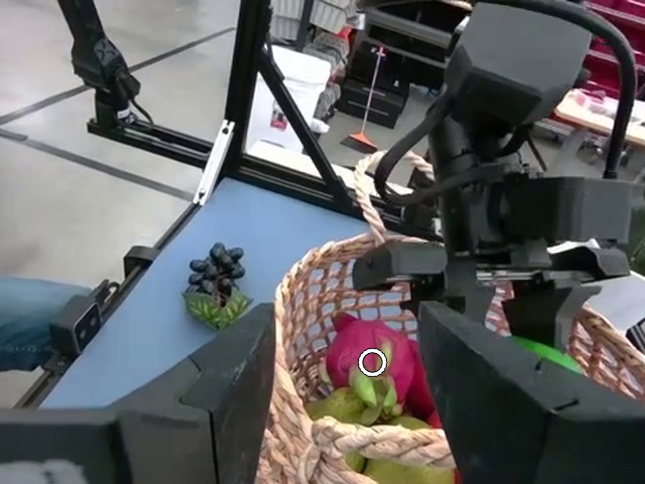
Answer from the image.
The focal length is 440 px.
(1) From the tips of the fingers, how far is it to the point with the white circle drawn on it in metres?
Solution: 0.297 m
